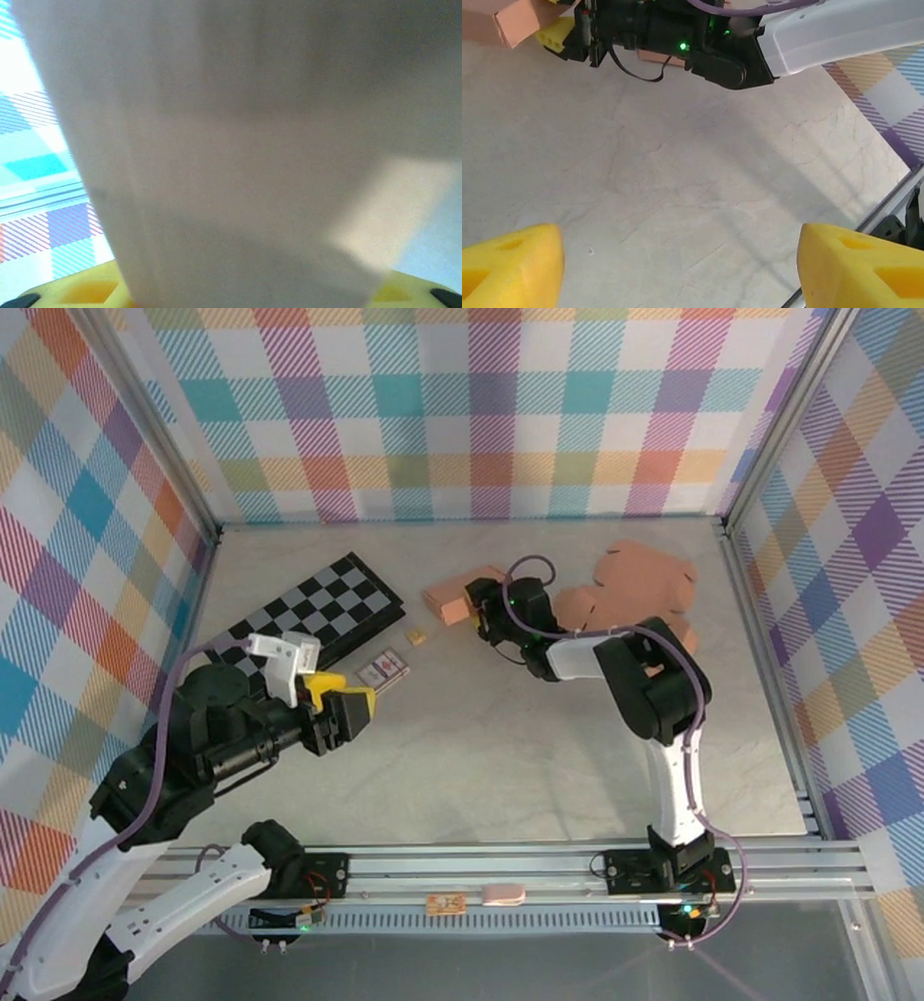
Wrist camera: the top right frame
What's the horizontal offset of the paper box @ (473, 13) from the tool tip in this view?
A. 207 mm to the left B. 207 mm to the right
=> A
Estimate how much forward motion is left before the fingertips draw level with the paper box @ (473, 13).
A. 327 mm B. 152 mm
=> A
